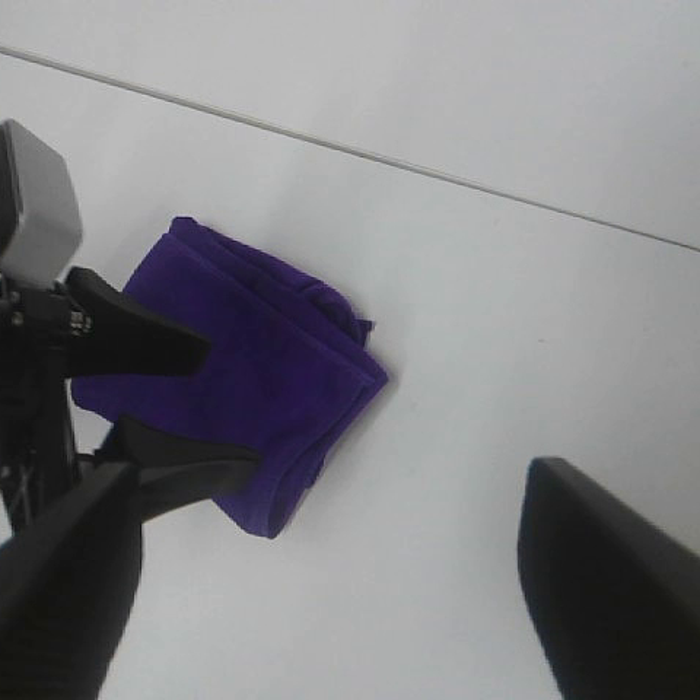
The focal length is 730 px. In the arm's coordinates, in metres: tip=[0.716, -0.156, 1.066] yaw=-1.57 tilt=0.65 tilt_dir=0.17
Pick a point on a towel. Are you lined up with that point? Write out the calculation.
Towel: pixel (271, 366)
Where the gripper would land if it went straight down: (380, 525)
Offset right in the picture: about -0.061 m
Offset up in the picture: about 0.088 m
Picture right, in the arm's axes = (cos(yaw), sin(yaw)) = (cos(-1.57), sin(-1.57)) = (0.001, -1.000)
Picture up, in the arm's axes = (-sin(yaw), cos(yaw)) = (1.000, 0.001)
Move = offset right * picture right + offset up * picture up = -0.061 * (0.001, -1.000) + 0.088 * (1.000, 0.001) = (0.088, 0.061) m
Target = tip + move = (0.716, -0.156) + (0.088, 0.061) = (0.804, -0.095) m
Length of the move = sqrt(0.088^2 + 0.061^2) = 0.107 m
Lined up (within 0.02 m)? 0.107 >= 0.02, so no
